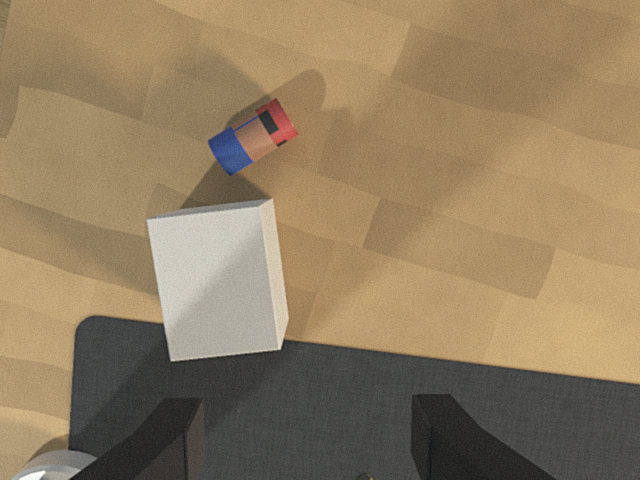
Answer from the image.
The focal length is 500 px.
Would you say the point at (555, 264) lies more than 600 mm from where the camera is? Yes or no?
No
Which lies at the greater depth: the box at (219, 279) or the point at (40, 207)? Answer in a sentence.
The point at (40, 207) is the more distant one.
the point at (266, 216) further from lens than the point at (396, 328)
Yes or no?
No
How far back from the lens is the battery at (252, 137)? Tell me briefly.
Roughly 297 mm.
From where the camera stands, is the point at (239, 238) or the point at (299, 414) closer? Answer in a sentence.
The point at (239, 238) is nearer the lens.
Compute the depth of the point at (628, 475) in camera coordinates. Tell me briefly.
Looks like 350 mm.
